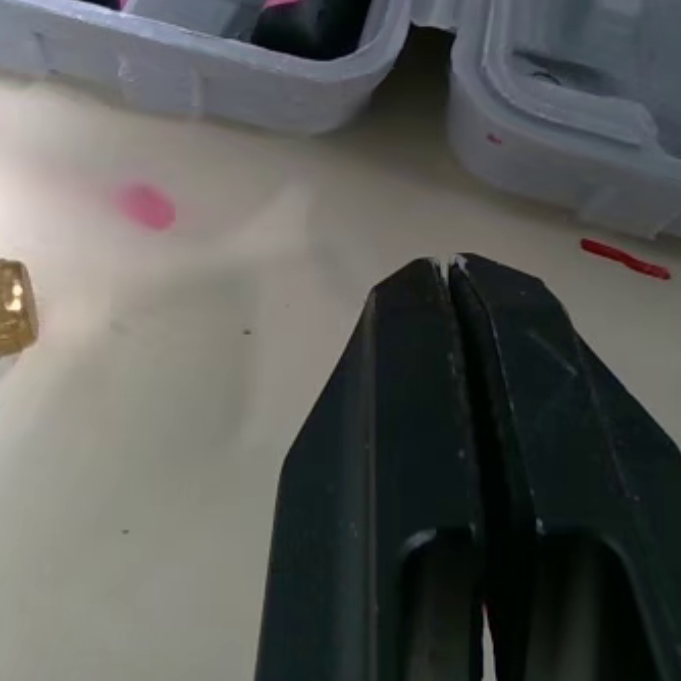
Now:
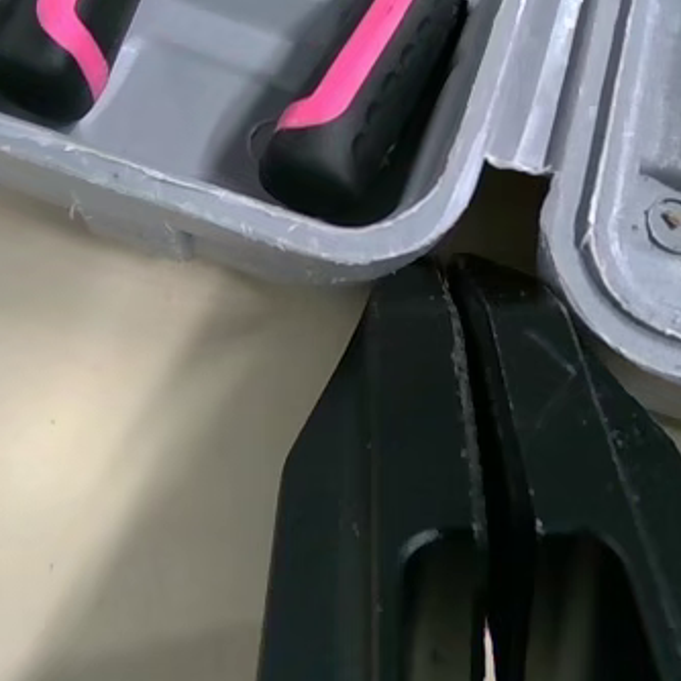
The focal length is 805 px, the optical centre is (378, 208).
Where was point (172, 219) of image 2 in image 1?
[197, 63]
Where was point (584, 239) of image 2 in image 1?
[481, 63]
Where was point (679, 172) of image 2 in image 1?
[543, 53]
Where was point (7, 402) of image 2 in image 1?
[74, 216]
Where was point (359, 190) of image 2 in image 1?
[324, 50]
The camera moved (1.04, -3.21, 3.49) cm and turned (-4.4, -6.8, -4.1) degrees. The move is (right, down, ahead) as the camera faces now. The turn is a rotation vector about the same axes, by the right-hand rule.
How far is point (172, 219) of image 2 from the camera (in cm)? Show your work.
Same point in image 1: (197, 63)
Lens distortion: small
Without the rotation = (197, 63) rotated by (4.4, 6.8, 4.1) degrees = (306, -8)
Shift in y = -8 - 219 = -227 px
Pixels from centre = -8 - 208 = -216 px
Depth = (focal length * move down - pixels from centre * move ahead) / shift = (805 * (-3.21) - (-216) * 3.49) / (-227) = (-2584.05 - (-753.84)) / (-227) = -1830.21 / (-227) = 8.1 cm
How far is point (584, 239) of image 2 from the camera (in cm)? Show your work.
Same point in image 1: (481, 63)
Lens distortion: small
Without the rotation = (481, 63) rotated by (4.4, 6.8, 4.1) degrees = (596, 6)
Shift in y = 6 - 239 = -233 px
Pixels from centre = 6 - 208 = -202 px
Depth = (focal length * move down - pixels from centre * move ahead) / shift = (805 * (-3.21) - (-202) * 3.49) / (-233) = (-2584.05 - (-704.98)) / (-233) = -1879.07 / (-233) = 8.1 cm
